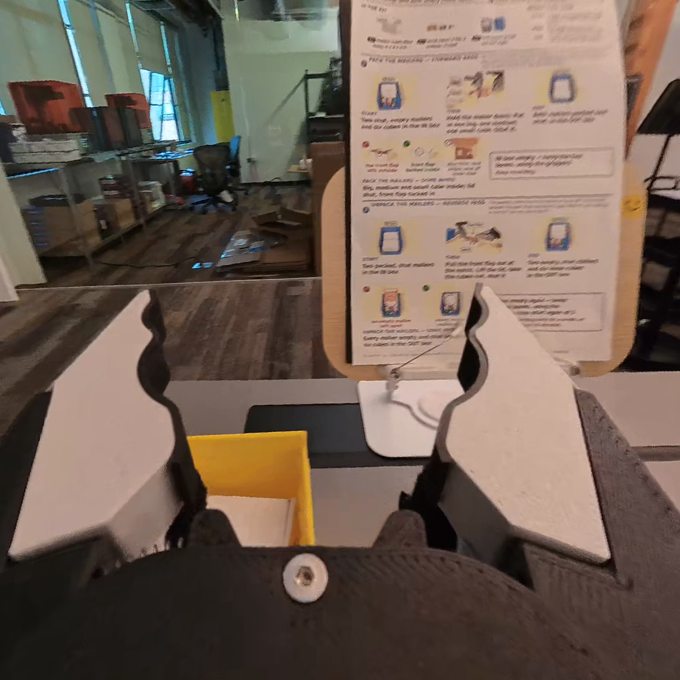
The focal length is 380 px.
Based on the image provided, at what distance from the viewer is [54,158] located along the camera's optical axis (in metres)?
2.650

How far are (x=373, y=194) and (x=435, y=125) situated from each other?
0.315 feet

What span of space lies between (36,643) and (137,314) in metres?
0.079

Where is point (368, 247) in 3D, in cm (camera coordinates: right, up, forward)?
(2.9, 10.2, 39.7)

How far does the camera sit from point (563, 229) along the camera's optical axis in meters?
0.406

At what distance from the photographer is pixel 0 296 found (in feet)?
8.418

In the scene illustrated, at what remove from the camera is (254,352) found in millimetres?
2012

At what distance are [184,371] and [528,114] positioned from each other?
5.917ft

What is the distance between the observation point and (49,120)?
289.2cm

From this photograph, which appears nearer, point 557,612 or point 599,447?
point 557,612

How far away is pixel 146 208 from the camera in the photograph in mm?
4241

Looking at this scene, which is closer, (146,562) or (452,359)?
(146,562)

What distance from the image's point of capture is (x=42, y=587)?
53 mm

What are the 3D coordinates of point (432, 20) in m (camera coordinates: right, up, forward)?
(0.096, 0.337, 0.378)

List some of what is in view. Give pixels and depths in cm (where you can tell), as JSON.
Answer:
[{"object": "white mailer box", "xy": [251, 517], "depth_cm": 35.5}, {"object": "yellow bin", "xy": [256, 474], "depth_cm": 39.6}, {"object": "black mat", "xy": [305, 425]}, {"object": "white stand", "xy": [381, 426], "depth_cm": 53.6}]

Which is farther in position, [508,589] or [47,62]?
[47,62]

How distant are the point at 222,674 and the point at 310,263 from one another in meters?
3.053

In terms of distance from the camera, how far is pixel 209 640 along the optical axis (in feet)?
0.154
